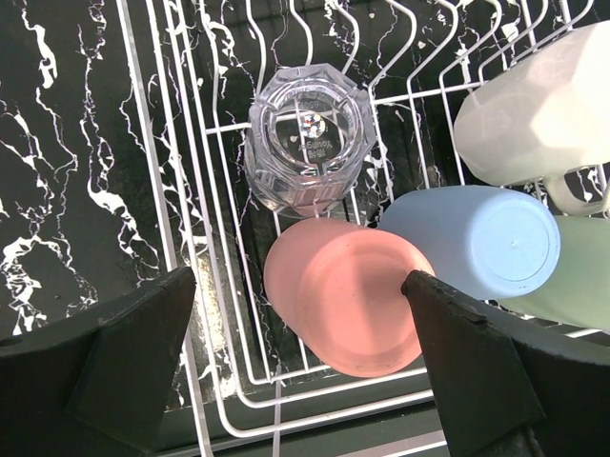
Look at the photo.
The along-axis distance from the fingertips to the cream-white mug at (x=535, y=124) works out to 10 cm.
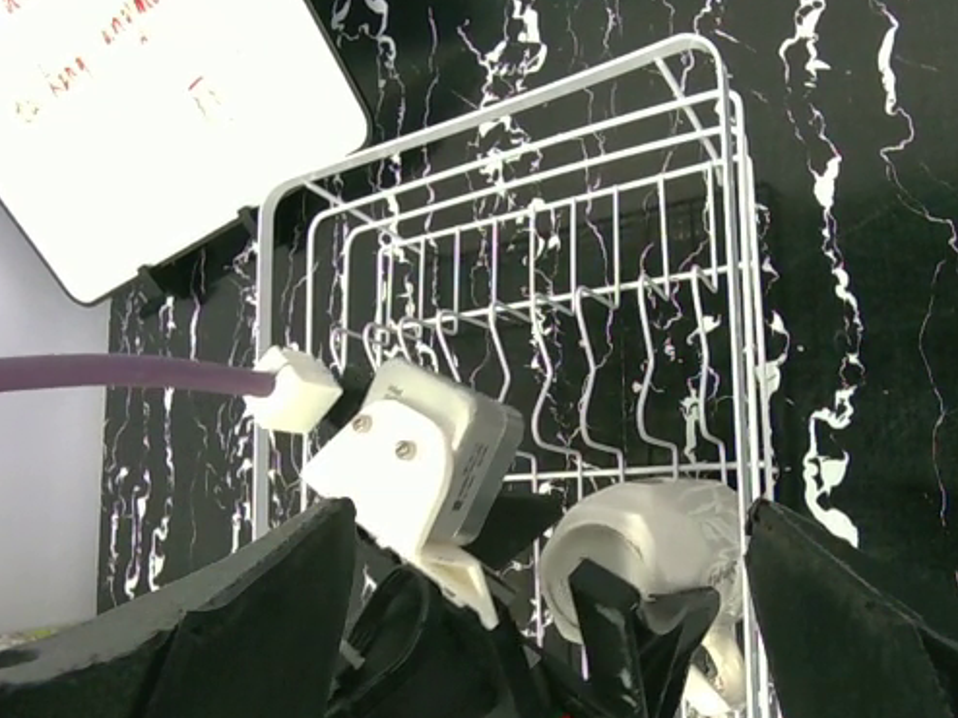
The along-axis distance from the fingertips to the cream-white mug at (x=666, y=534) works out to 8 cm.
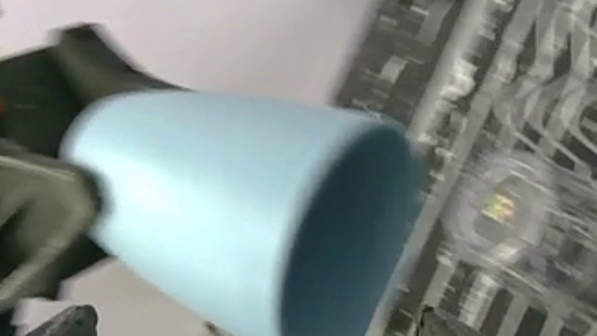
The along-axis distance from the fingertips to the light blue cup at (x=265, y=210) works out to 4 cm.
